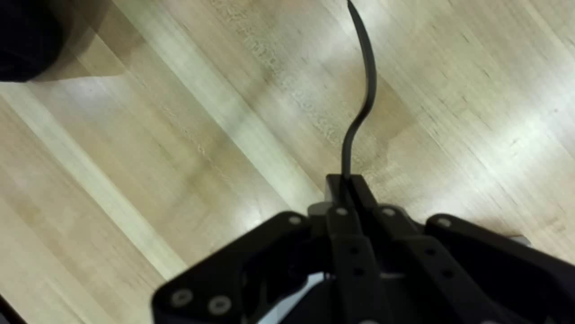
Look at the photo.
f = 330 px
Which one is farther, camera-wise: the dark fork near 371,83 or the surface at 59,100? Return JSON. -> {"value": "surface at 59,100"}
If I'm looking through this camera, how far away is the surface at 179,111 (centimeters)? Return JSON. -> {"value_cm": 24}
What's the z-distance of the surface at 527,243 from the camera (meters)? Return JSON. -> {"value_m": 0.21}
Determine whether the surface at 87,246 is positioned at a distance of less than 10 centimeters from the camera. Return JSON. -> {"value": false}
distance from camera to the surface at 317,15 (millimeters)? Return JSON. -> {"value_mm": 205}
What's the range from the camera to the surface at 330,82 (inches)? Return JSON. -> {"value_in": 8}
